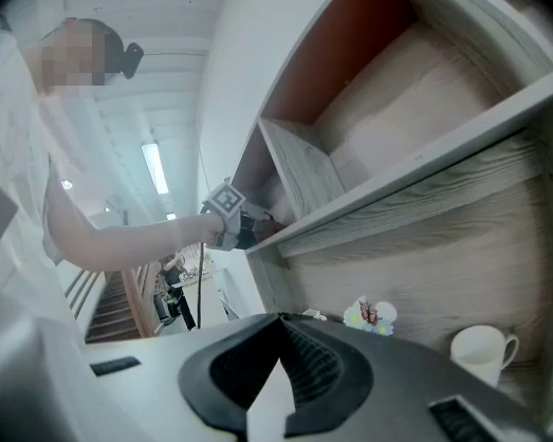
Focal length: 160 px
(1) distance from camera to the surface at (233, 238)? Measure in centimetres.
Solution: 36.8 centimetres
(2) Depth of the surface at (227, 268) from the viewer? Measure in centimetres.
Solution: 159.6 centimetres
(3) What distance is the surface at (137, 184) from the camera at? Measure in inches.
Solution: 90.9 inches
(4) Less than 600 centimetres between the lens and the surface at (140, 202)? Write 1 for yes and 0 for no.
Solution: 1
